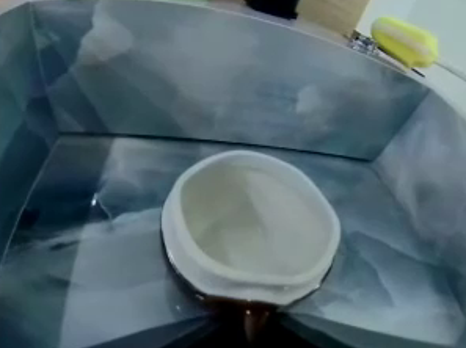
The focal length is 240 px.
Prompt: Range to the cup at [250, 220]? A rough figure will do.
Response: I'd estimate 0.16 m.

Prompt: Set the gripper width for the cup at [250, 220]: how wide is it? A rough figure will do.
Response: roughly 0.09 m

